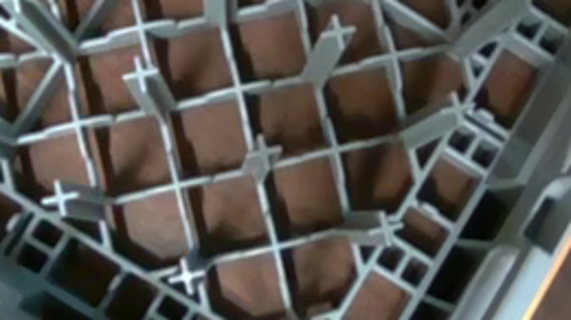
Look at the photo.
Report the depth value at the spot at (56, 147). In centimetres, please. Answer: Depth: 34.2 centimetres.
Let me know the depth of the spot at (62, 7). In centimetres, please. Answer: Its depth is about 34.8 centimetres.
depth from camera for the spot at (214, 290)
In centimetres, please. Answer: Roughly 34.1 centimetres from the viewpoint.
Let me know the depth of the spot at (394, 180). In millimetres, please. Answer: Roughly 349 millimetres from the viewpoint.
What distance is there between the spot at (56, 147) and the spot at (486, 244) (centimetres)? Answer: Just about 20.4 centimetres.
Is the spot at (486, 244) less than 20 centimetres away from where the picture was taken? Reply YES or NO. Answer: NO
